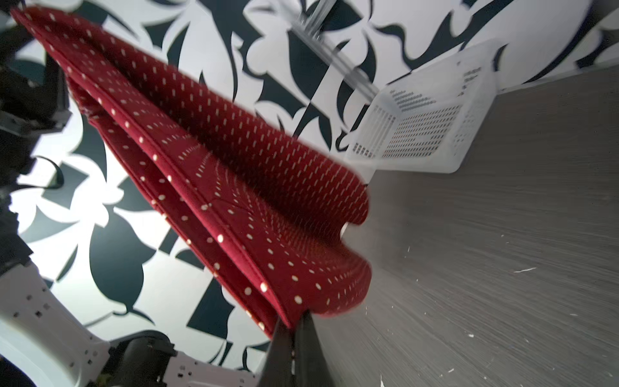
Operator: Could you estimate how far the point at (477, 162) is from the camera (centimetres)?
Robot: 44.3
Operator: Checking: how far is the point at (401, 322) from the point at (407, 135) (centimetres)?
Robot: 48.4
Operator: How far does the point at (467, 228) sit from the point at (518, 357) (centimetres)?
Robot: 18.5
Operator: For this image, determine the depth of the point at (435, 120). Report lengths in centimetres.
Robot: 58.7
Operator: What depth does the camera see the point at (407, 135) at (centimetres)?
Robot: 65.7
